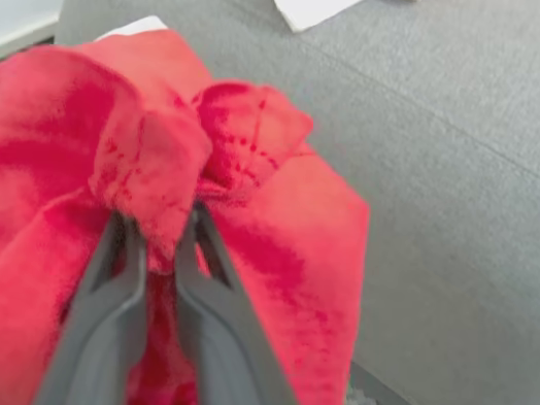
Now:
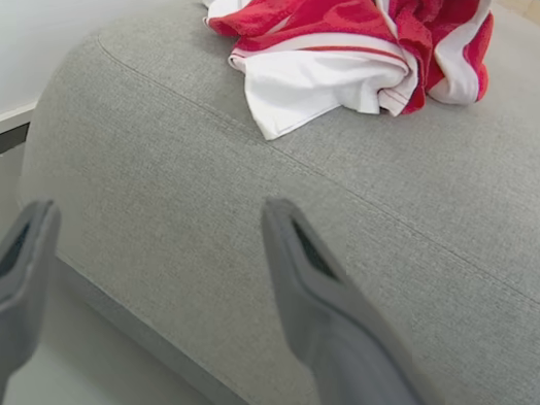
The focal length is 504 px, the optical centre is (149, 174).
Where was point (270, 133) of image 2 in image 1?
[297, 25]
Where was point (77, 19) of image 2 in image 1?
out of view
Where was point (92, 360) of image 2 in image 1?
hidden
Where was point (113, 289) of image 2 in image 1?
hidden
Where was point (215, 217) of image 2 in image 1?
hidden
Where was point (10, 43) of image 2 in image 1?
out of view
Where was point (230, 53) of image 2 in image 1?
out of view
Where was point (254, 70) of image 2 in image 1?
out of view
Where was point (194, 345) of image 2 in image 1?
hidden
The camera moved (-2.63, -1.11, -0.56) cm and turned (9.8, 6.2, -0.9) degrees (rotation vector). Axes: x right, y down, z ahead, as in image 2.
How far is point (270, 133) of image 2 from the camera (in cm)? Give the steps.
In image 1: (297, 25)
Lens distortion: small
With the camera's turn undone = (297, 25) rotated by (-9.8, -6.2, 0.9) degrees = (237, 119)
Disparity in x = 237 − 270 = -33 px
Pixels from centre = 237 − 149 = 88 px
Depth = (focal length × move right − pixels from centre × move ahead) ÷ disparity = (504 × (-2.63) − 88 × (-0.56)) ÷ (-33) = (-1325.52 − (-49.28)) ÷ (-33) = -1276.24 ÷ (-33) = 38.7 cm
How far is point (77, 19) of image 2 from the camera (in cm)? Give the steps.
In image 1: out of view, so can't triangulate
Depth by eye ≈ 78.5 cm
